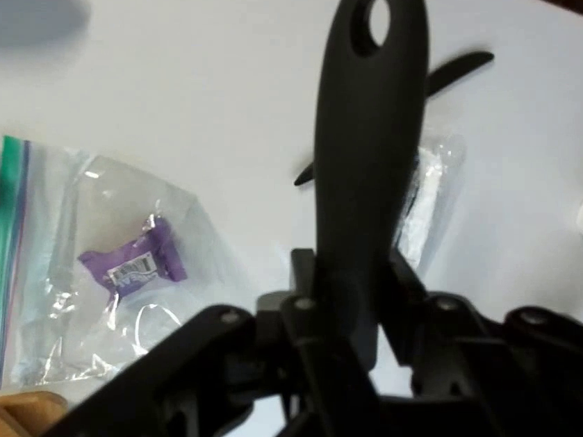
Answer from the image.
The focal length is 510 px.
(1) Let me know the depth of the spot at (x=153, y=201). In centimetres, please. Roughly is fine. Return JSON.
Solution: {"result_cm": 33}
(2) Measured from the camera, is the spot at (x=523, y=27) farther than the spot at (x=230, y=83)? Return JSON.
Solution: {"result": true}
(3) Need to know the nearer one: the spot at (x=43, y=271) or the spot at (x=231, y=369). Return JSON.
Solution: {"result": "spot at (x=231, y=369)"}
(4) how far apart the spot at (x=43, y=271) and the spot at (x=230, y=83)
In centimetres, please. Roughly is fine. Return JSON.
Solution: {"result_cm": 18}
